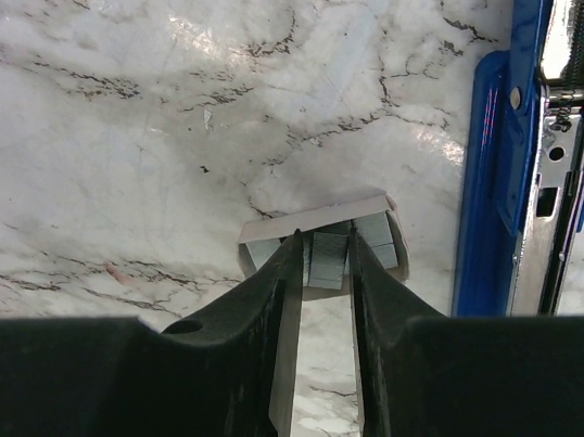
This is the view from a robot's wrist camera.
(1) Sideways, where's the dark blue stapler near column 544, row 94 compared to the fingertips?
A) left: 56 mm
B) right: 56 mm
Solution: B)
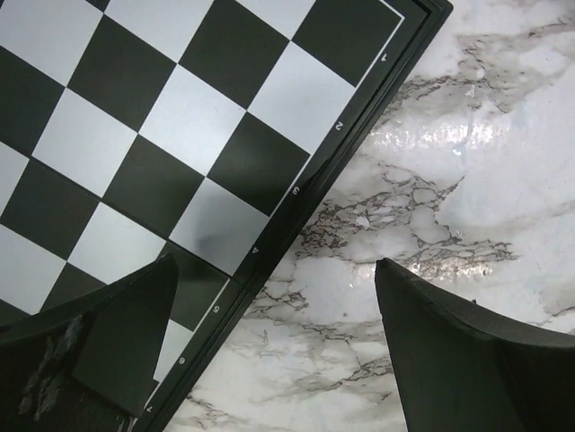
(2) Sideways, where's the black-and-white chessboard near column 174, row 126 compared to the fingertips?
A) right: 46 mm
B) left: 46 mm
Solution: B)
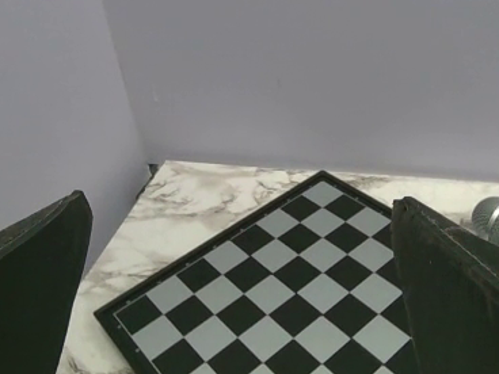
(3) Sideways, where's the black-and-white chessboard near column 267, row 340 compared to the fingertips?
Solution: right: 12 mm
